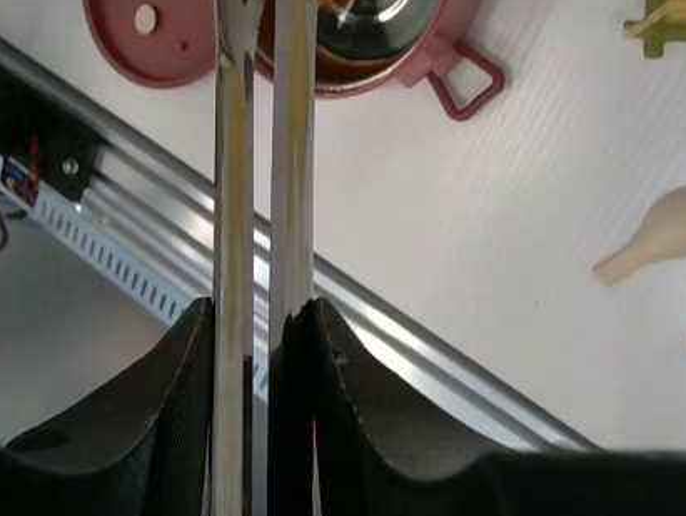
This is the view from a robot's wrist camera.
Input: Is the surface at <418, 49> more distant from the camera than 0.2 m? Yes or no?
Output: yes
Input: How far back from the lens is the surface at <27, 19>? Round it. Tell me briefly.
Output: Approximately 0.52 m.
Input: depth of the surface at <524, 232>
Round it. Tell me briefly.
Output: I'd say 0.40 m.
Input: Estimate the true distance between the surface at <418, 49> and the surface at <329, 401>. Round it. Tell me briefly.
Output: roughly 0.27 m
Input: Seen from the camera, which is farther off, the surface at <129, 176> or the surface at <329, 401>? Tell me briefly.
Output: the surface at <129, 176>
Input: Estimate how far from the lens the surface at <633, 35> is. Round it. Tell me briefly.
Output: Close to 0.31 m.
